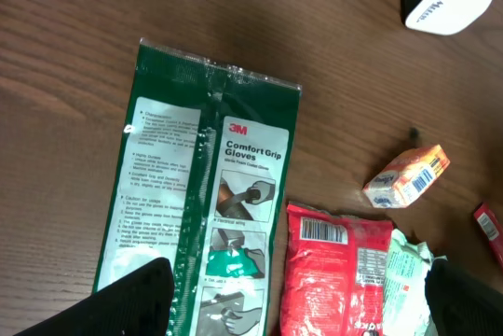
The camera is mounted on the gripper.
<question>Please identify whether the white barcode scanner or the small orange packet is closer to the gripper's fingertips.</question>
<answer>The small orange packet</answer>
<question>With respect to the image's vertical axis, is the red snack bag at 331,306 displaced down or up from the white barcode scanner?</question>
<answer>Down</answer>
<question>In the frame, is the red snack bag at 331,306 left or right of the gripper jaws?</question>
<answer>Right</answer>
